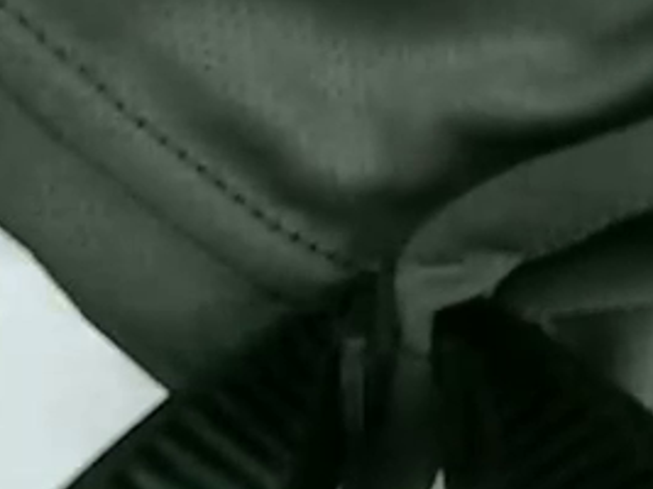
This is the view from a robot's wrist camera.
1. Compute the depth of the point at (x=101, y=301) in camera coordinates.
5.2 inches
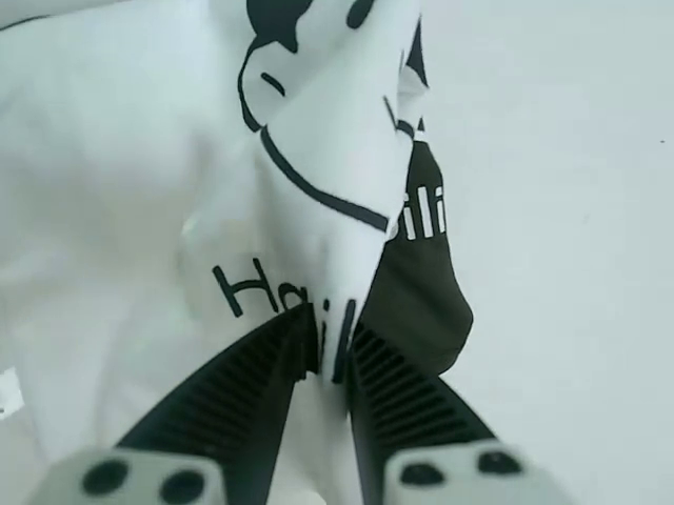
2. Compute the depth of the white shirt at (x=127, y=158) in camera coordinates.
6.9 inches
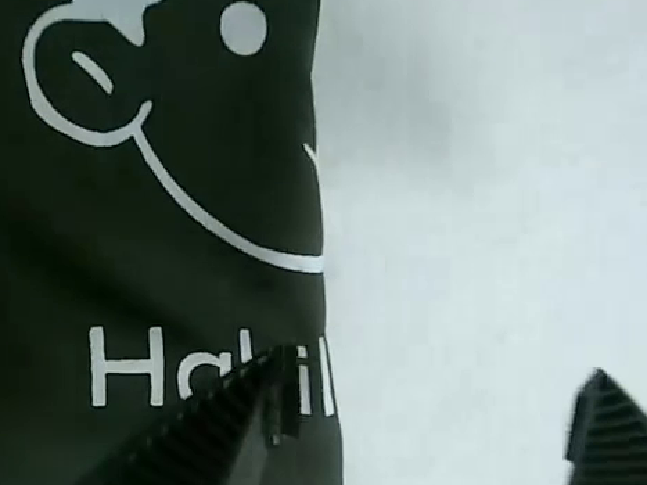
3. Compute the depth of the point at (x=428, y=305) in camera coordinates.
6.8 inches
